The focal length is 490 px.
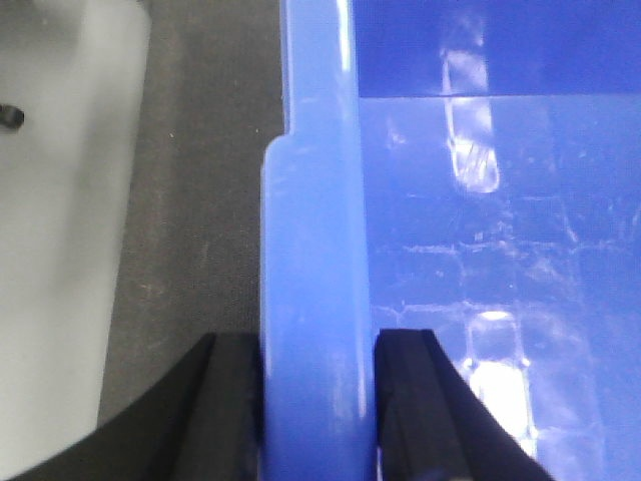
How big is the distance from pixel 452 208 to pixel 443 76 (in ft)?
0.247

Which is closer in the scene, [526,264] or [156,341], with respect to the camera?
[526,264]

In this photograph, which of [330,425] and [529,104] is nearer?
[330,425]

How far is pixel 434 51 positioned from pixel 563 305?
5.94 inches

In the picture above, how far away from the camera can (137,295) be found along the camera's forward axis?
0.396 meters

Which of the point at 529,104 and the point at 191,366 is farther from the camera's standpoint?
the point at 529,104

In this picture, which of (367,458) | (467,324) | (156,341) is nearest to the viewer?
(367,458)

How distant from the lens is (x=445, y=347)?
0.257 meters

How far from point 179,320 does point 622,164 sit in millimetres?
317

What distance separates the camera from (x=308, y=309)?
0.310 ft

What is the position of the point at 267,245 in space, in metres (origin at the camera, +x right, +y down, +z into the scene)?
(-0.008, 0.005, 0.098)

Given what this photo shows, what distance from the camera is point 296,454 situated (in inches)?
3.47

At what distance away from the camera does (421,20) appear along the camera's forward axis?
0.237 metres

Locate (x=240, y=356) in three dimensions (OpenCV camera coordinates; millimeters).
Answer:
(-13, 26, 94)

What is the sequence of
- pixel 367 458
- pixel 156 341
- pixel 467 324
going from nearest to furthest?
pixel 367 458
pixel 467 324
pixel 156 341

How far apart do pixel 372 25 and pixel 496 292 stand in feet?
0.500

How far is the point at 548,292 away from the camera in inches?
10.54

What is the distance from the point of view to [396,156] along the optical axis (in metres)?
0.288

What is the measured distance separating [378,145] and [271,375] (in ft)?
0.715

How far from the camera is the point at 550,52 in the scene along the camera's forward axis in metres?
0.264

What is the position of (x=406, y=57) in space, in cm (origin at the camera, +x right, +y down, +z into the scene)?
(5.2, -8.6, 26.4)

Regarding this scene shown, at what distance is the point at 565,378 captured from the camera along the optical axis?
0.255 m

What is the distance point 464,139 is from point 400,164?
0.135ft
